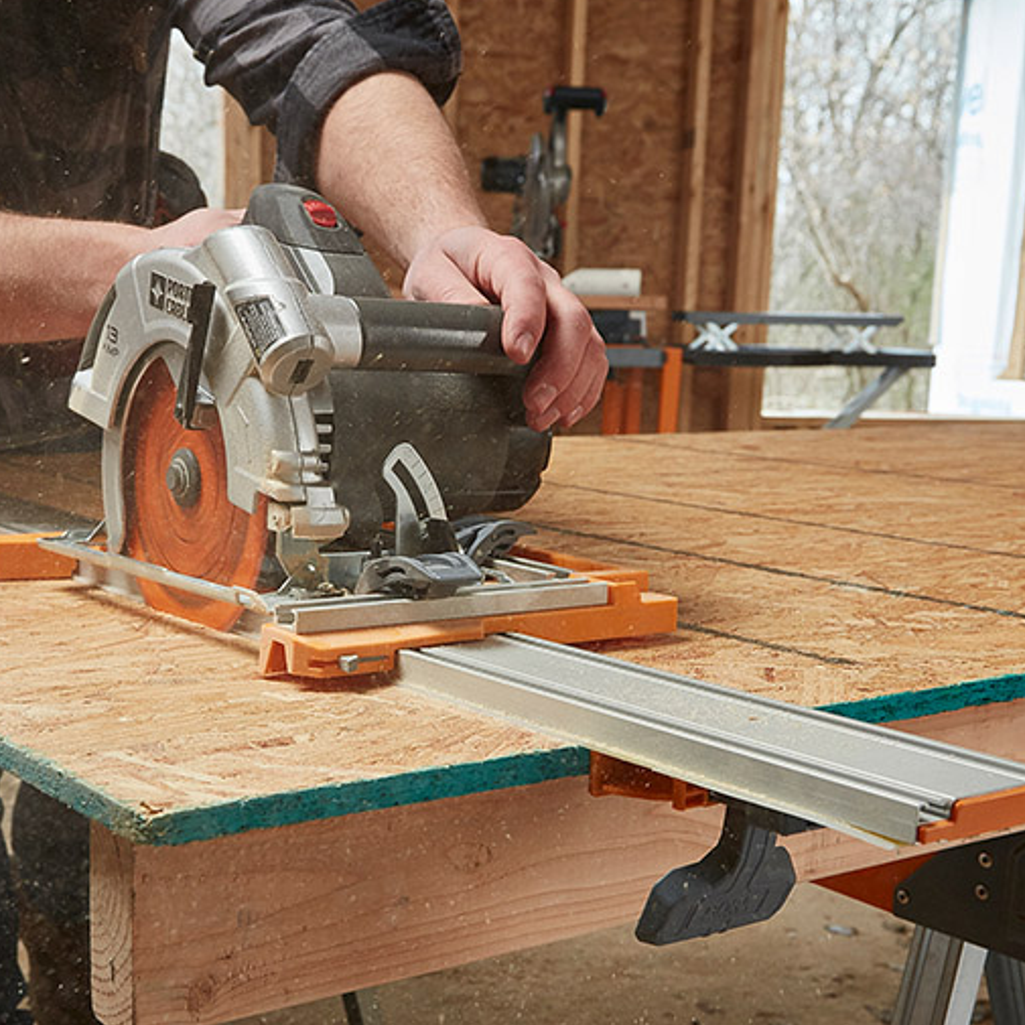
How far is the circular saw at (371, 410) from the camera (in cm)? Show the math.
Endpoints: (0, 577), (643, 577)
Real size ≈ 34.1 cm
Size in pixels = 643 - 0 = 643 px
Focal length ≈ 1540 px
Distance from the camera = focal length * real size / size in pixels = 1540 * 34.1 / 643 = 81.7 cm
